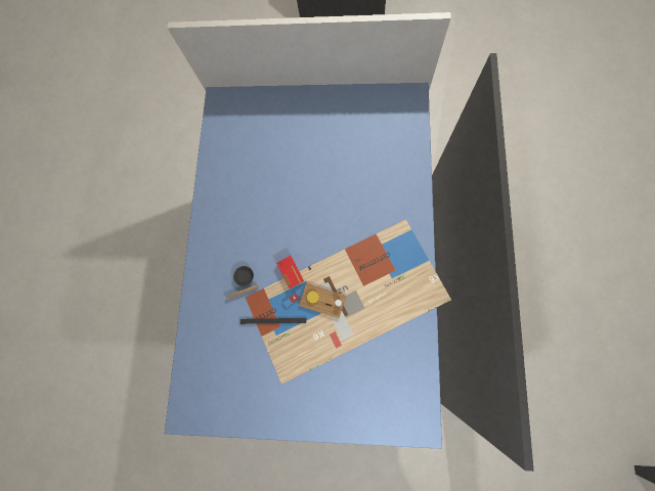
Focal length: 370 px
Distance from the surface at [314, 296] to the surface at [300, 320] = 8.5cm
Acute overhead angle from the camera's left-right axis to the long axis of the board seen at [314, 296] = 18 degrees
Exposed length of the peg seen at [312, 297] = 0.9cm
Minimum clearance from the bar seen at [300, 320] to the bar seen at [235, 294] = 7.1cm
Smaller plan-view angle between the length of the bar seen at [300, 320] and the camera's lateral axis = 1 degree
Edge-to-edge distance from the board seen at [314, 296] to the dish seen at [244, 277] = 16.1cm
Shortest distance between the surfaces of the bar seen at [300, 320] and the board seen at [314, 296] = 2.8cm
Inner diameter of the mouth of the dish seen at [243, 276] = 5.7cm
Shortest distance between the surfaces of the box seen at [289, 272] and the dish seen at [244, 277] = 7.7cm
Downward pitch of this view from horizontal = 76 degrees
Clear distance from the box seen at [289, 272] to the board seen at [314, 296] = 1.1cm
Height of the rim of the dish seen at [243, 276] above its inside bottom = 1.1cm
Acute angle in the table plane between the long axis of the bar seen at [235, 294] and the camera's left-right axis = 21 degrees
